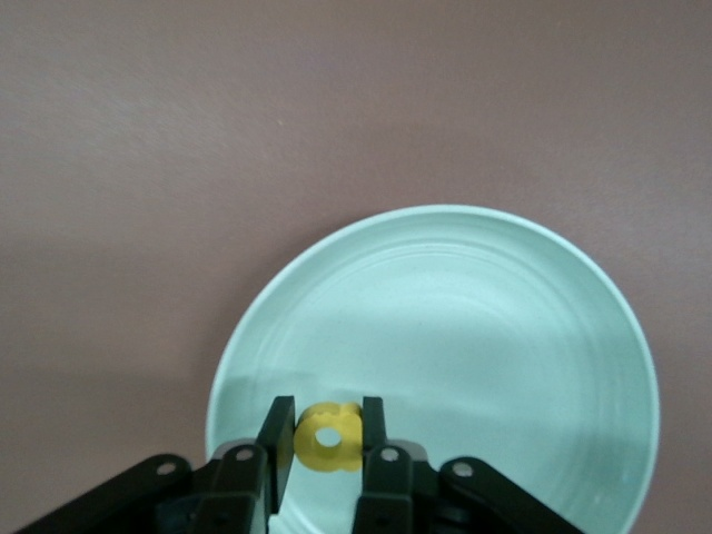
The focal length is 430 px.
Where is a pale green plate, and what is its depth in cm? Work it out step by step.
Position in the image: (503, 353)
Edges: (248, 309), (656, 396)
Size in the image = √((656 − 248)² + (396 − 309)²) = 417 px
True size ≈ 18.2 cm
Depth = focal length × true size ÷ size in the image = 430 × 18.2 ÷ 417 = 18.8 cm
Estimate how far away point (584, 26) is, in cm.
20.3
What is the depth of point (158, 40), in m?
0.189
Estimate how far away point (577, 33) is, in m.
0.203
